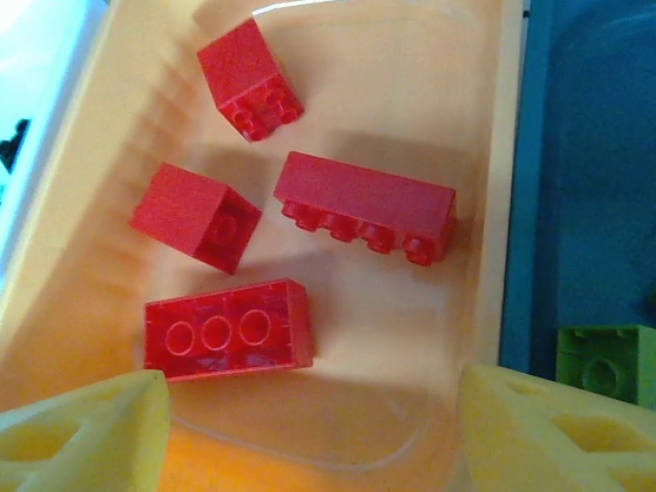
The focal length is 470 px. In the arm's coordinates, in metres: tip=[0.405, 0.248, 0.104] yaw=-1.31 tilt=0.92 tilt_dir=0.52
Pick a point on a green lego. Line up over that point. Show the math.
Green lego: pixel (620, 362)
Going straight down, the gripper lands at: (387, 406)
Offset right in the picture ≈ 0.071 m
Offset up in the picture ≈ 0.009 m
Picture right, in the arm's axes = (cos(yaw), sin(yaw)) = (cos(-1.31), sin(-1.31)) = (0.258, -0.966)
Picture up, in the arm's axes = (-sin(yaw), cos(yaw)) = (0.966, 0.258)
Move = offset right × picture right + offset up × picture up = 0.071 × (0.258, -0.966) + 0.009 × (0.966, 0.258) = (0.027, -0.066) m
New position = tip + move = (0.405, 0.248) + (0.027, -0.066) = (0.432, 0.182) m
Length of the move = √(0.027² + (-0.066)²) = 0.071 m
Lined up to begin with (within 0.02 m)? 0.071 ≥ 0.02, so no
